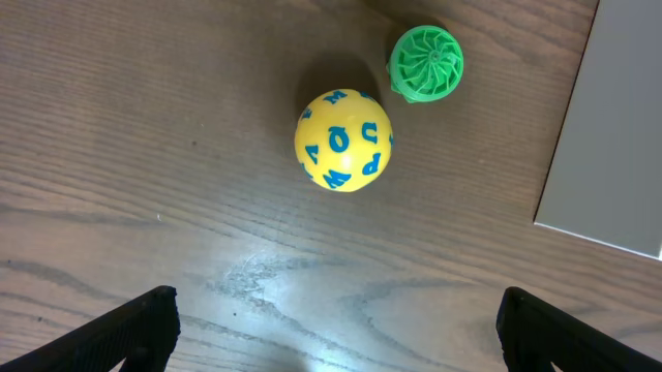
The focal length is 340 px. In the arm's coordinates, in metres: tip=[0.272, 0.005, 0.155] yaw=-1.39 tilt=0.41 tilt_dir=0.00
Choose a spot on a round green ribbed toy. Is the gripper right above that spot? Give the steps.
Round green ribbed toy: pixel (426, 62)
Spot straight below the gripper: (315, 218)
Gap right in the image ≈ 0.074 m
Gap up in the image ≈ 0.111 m
Image right, in the arm's axes = (cos(yaw), sin(yaw)) = (cos(-1.39), sin(-1.39)) = (0.180, -0.984)
Image up, in the arm's axes = (-sin(yaw), cos(yaw)) = (0.984, 0.180)
Move = gap right × image right + gap up × image up = 0.074 × (0.180, -0.984) + 0.111 × (0.984, 0.180) = (0.123, -0.053) m
Target = tip + move = (0.272, 0.005) + (0.123, -0.053) = (0.395, -0.048) m
Distance to move = √(0.123² + (-0.053)²) = 0.134 m
Lined up (within 0.02 m)? 0.134 ≥ 0.02, so no
